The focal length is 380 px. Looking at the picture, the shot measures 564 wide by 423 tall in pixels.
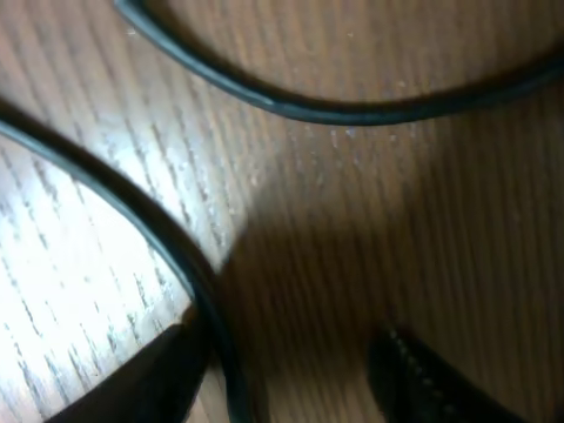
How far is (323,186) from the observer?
0.088m

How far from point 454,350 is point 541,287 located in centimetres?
2.6

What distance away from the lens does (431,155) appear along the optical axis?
0.281 ft

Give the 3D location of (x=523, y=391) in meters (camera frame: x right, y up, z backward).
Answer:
(0.065, -0.048, -0.100)

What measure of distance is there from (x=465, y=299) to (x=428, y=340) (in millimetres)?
14

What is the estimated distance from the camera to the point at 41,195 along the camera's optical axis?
0.090m

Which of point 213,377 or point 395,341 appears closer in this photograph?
point 395,341

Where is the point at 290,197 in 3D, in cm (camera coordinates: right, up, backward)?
(0.2, 0.3, -8.9)

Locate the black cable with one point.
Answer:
(145,223)

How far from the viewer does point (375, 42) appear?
0.264ft

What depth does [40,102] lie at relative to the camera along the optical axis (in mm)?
85

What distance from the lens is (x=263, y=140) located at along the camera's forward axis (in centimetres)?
8.6

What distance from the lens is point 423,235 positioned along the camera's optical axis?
0.090 m

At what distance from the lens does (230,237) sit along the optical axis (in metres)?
0.091

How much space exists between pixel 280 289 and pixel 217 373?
2.9 cm
